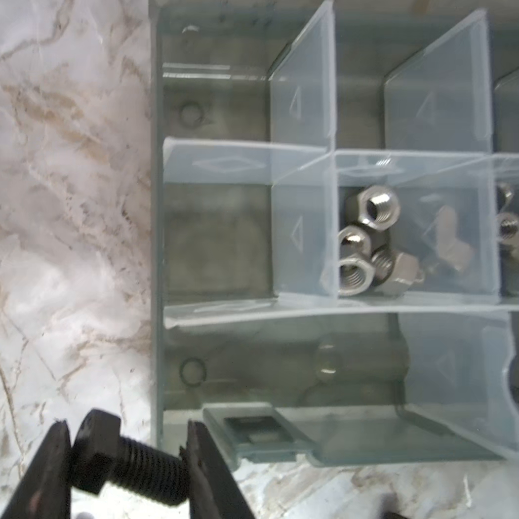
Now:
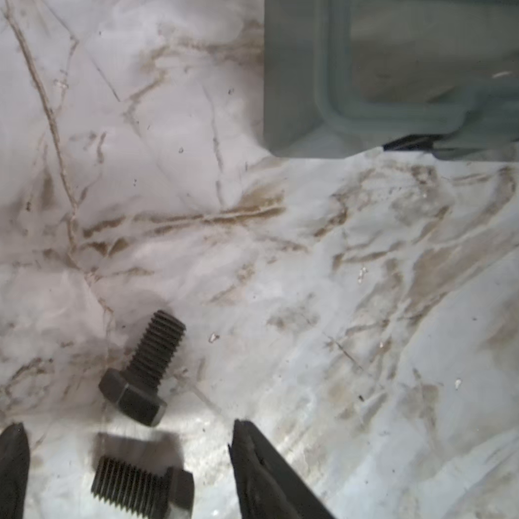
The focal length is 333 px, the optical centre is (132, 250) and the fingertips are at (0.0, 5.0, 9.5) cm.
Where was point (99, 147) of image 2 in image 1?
[40, 412]
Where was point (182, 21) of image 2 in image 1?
[99, 323]
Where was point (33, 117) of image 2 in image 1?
out of view
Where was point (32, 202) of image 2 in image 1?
out of view
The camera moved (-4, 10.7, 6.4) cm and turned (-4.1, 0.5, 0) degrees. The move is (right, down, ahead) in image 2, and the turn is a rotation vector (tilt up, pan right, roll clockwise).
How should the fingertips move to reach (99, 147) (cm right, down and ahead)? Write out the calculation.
In image 1: (40, 412)
Lens distortion: small, but non-square pixels can throw off triangulation
Depth ≈ 12.5 cm
Right of the camera ≈ -1.3 cm
Down from the camera ≈ -3.6 cm
Offset = (right, down, depth) − fingertips = (-1.3, -3.6, 12.5) − (0.0, 5.0, 9.5) = (-1.3, -8.6, 3.0) cm
If I closed now, would that point be between the fingertips? no
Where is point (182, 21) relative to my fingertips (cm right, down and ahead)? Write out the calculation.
In image 1: (99, 323)
Lens distortion: small
With the camera's turn undone = (99, 323) rotated by (4.1, -0.5, 0) degrees = (97, 298)
Parallax in y = 298 − 21 = 277 px
Pixels from centre = 298 − 250 = 48 px
Depth = (focal length × move down − pixels from centre × move ahead) / parallax = (333 × 10.7 − 48 × 6.4) / 277 = (3563.1 − 307.2) / 277 = 3255.9 / 277 = 11.8 cm
Right of the camera ≈ 1.8 cm
Down from the camera ≈ -7.7 cm
Offset = (right, down, depth) − fingertips = (1.8, -7.7, 11.8) − (0.0, 5.0, 9.5) = (1.8, -12.7, 2.3) cm
If I closed now, would that point be between the fingertips? no
